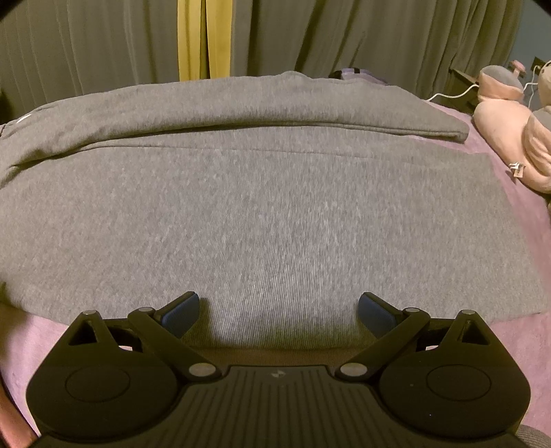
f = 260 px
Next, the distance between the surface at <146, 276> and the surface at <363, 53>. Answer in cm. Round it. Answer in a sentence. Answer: The Euclidean distance from the surface at <146, 276> to the surface at <363, 53> measures 122 cm.
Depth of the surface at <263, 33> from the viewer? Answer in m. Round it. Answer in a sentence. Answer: Looking through the camera, the surface at <263, 33> is about 0.84 m away.
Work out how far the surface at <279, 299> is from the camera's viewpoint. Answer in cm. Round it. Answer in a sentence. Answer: The distance between the lens and the surface at <279, 299> is 16 cm.
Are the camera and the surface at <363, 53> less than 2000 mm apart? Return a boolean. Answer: True
